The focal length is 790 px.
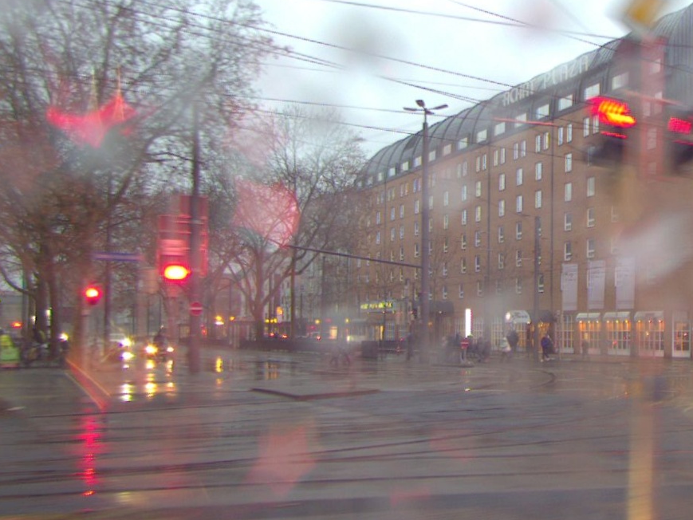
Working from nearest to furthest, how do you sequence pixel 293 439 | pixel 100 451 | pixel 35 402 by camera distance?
1. pixel 100 451
2. pixel 293 439
3. pixel 35 402

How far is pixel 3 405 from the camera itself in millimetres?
16021

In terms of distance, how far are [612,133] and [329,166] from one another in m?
58.3

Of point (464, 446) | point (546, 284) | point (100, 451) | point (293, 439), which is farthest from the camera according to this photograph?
point (546, 284)

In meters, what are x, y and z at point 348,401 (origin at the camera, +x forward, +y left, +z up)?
(17.35, -0.09, -3.00)

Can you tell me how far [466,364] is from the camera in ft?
132

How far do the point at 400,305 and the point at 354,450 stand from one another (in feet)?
127

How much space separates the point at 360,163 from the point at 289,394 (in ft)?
175

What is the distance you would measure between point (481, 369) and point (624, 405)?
3490cm

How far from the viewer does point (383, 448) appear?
10.7 metres

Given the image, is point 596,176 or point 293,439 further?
point 293,439

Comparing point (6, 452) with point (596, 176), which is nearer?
point (596, 176)

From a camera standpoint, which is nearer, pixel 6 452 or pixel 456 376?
pixel 6 452

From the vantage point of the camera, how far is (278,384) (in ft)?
67.4

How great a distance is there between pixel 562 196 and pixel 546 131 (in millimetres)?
70988

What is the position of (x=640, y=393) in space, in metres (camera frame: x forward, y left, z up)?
(5.72, -2.25, -0.98)

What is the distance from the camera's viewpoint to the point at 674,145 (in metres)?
5.88

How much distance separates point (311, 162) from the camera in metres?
60.2

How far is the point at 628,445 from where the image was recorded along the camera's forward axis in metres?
5.77

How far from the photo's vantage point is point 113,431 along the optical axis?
40.9ft

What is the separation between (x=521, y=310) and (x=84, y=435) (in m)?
66.7

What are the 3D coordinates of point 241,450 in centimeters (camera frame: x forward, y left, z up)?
(1050, 135, -241)

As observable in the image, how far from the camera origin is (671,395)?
5.64 m
